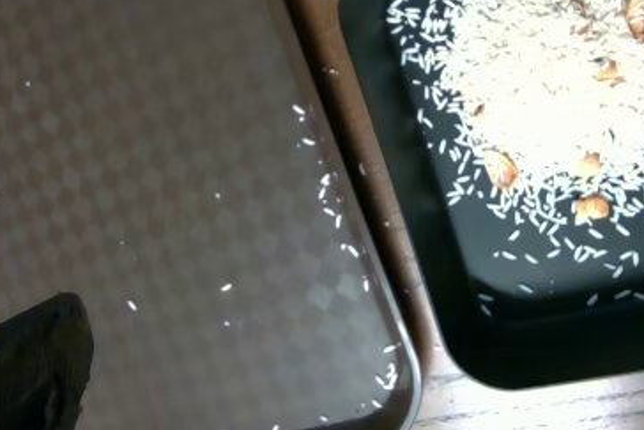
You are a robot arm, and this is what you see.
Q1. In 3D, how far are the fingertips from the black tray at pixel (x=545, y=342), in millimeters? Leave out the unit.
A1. 190

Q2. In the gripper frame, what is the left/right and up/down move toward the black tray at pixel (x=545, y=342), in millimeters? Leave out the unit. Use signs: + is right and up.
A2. (80, -119)

